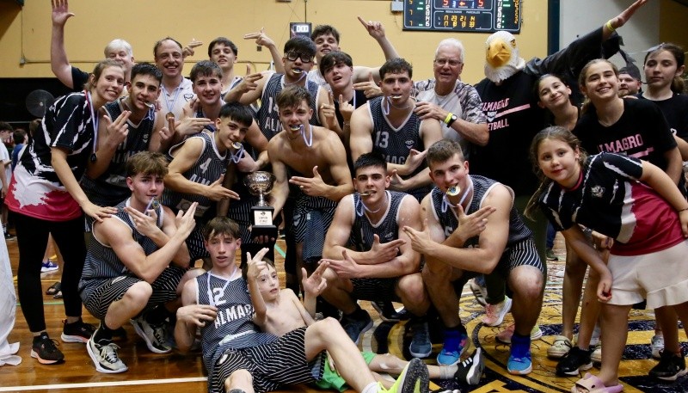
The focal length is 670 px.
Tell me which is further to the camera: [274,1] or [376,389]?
[274,1]

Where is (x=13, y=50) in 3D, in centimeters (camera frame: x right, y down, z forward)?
(-604, -267, 1225)

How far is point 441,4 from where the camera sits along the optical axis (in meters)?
12.6

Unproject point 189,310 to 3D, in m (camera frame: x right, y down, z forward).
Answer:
(-0.90, 0.66, 3.89)

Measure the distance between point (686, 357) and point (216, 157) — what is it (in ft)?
10.7

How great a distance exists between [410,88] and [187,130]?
5.13 feet

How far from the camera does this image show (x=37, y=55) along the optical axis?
40.2ft

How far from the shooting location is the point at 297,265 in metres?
5.18

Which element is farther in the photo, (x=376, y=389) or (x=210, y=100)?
(x=210, y=100)

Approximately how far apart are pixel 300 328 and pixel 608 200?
1773 mm

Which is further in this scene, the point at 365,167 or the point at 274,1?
the point at 274,1

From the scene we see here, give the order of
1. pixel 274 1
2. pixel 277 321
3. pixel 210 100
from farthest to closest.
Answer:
pixel 274 1 → pixel 210 100 → pixel 277 321

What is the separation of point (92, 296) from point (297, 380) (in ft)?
4.79

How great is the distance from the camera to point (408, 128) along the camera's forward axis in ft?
15.2

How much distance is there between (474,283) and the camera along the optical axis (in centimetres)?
535

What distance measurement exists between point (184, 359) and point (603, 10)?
461 inches

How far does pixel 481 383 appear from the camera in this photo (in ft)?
12.1

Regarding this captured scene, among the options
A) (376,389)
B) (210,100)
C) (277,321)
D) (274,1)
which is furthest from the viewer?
(274,1)

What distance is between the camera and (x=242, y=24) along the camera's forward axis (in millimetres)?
12672

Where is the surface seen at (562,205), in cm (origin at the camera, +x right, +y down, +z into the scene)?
(115, 5, 354)

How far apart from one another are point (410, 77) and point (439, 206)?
1125 millimetres

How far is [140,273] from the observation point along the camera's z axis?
13.2ft

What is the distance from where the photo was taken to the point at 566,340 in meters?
4.09
